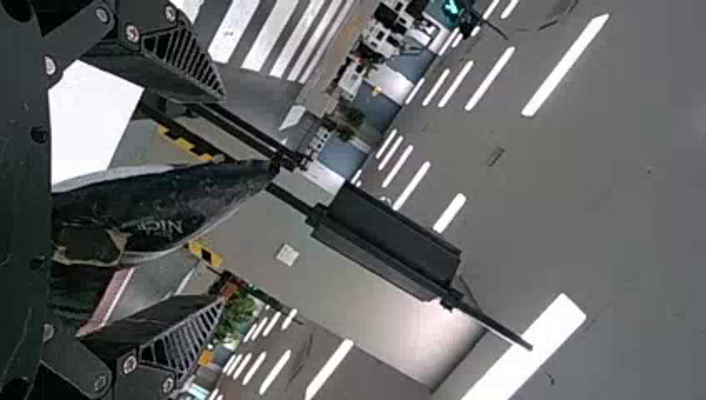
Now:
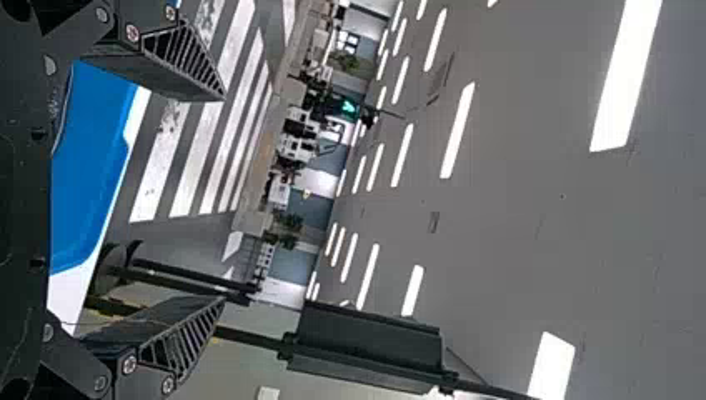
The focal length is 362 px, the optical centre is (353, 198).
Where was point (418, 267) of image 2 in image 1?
[461, 196]
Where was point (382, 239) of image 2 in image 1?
[435, 159]
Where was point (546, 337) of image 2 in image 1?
[562, 299]
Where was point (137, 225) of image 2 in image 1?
[211, 64]
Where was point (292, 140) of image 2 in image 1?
[379, 29]
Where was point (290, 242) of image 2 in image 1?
[346, 134]
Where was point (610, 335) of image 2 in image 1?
[629, 318]
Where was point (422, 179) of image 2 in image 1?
[501, 109]
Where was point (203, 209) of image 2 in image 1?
[274, 71]
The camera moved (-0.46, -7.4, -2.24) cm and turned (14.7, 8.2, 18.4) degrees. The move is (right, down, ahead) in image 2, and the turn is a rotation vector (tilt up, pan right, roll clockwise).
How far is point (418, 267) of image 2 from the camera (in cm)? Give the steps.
Same point in image 1: (461, 196)
Lens distortion: small
Corrected for the turn = (461, 196) rotated by (-14.7, -8.2, -18.4) degrees = (417, 262)
Parallax in y = 262 − 267 = -5 px, too small to triangulate
Depth by eye ≈ 445.9 cm
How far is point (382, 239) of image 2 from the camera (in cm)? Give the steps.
Same point in image 1: (435, 159)
Lens distortion: small
Corrected for the turn = (435, 159) rotated by (-14.7, -8.2, -18.4) degrees = (381, 236)
Parallax in y = 236 − 239 = -3 px, too small to triangulate
Depth by eye ≈ 640.5 cm
